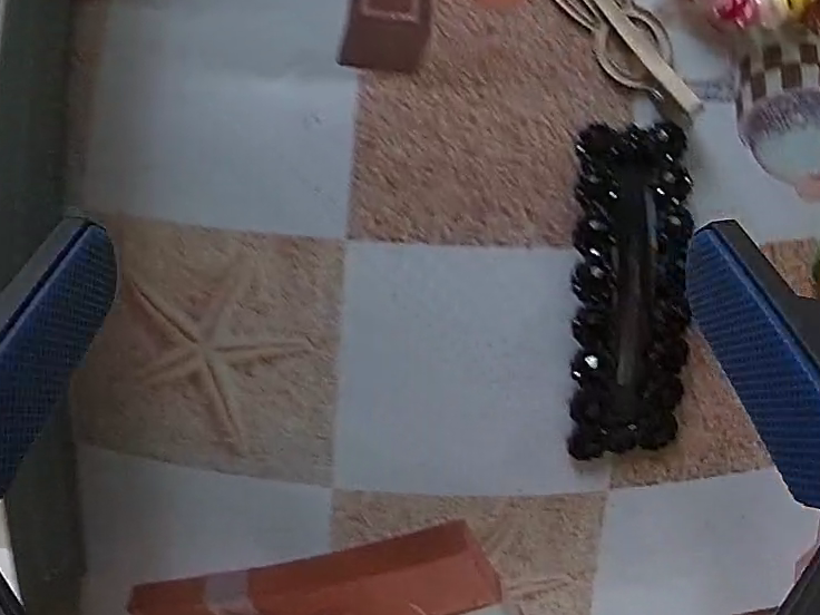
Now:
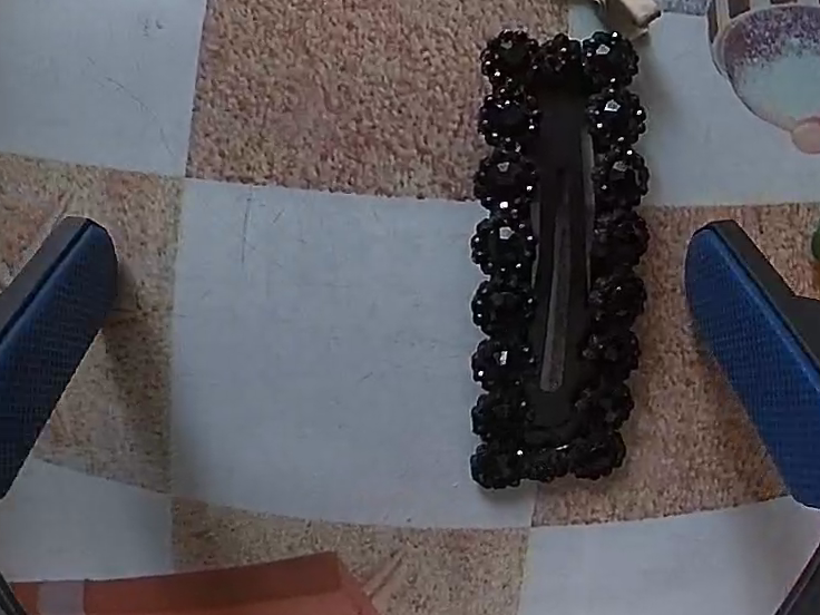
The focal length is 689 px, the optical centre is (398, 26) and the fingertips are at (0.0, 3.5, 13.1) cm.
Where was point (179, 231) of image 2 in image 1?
[343, 281]
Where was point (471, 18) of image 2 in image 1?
[563, 110]
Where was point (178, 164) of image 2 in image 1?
[340, 229]
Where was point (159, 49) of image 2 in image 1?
[319, 138]
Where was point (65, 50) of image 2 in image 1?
[236, 139]
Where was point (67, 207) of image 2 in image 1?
[245, 266]
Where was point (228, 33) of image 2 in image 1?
[376, 126]
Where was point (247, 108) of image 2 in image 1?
[394, 184]
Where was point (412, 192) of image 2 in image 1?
[522, 243]
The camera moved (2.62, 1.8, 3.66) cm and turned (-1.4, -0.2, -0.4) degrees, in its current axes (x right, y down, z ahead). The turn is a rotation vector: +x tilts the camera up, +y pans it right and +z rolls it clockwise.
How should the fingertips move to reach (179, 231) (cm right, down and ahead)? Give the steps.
Match in image 1: (343, 281)
Lens distortion: large, but it mostly cancels out here
Without the rotation = (343, 281) rotated by (1.4, 0.2, 0.4) degrees = (344, 262)
Shift in x = 344 − 179 = 165 px
Pixels from centre = 344 − 398 = -54 px
Depth = (focal length × move right − pixels from centre × move ahead) ÷ shift = (689 × 2.62 − (-54) × 3.66) ÷ 165 = (1805.18 − (-197.64)) ÷ 165 = 2002.82 ÷ 165 = 12.1 cm
Right of the camera ≈ -4.2 cm
Down from the camera ≈ 3.9 cm
From the fingertips = (right, down, depth) − fingertips = (-4.2, 3.9, 12.1) − (0.0, 3.5, 13.1) = (-4.2, 0.4, -1.0) cm
Between the fingers? maybe
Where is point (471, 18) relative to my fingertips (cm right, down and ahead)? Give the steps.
Match in image 1: (563, 110)
Lens distortion: small
Without the rotation = (563, 110) rotated by (1.4, 0.2, 0.4) degrees = (565, 94)
Shift in x = 565 − 471 = 94 px
Pixels from centre = 565 − 398 = 167 px
Depth = (focal length × move right − pixels from centre × move ahead) ÷ shift = (689 × 2.62 − 167 × 3.66) ÷ 94 = (1805.18 − 611.22) ÷ 94 = 1193.96 ÷ 94 = 12.7 cm
Right of the camera = (x − centre x) × depth ÷ focal length = (471 − 398) × 12.7 ÷ 689 = 1.3 cm
Down from the camera = (y − centre y) × depth ÷ focal length = (18 − 26) × 12.7 ÷ 689 = -0.1 cm
From the fingertips = (right, down, depth) − fingertips = (1.3, -0.1, 12.7) − (0.0, 3.5, 13.1) = (1.3, -3.6, -0.4) cm
Between the fingers? no
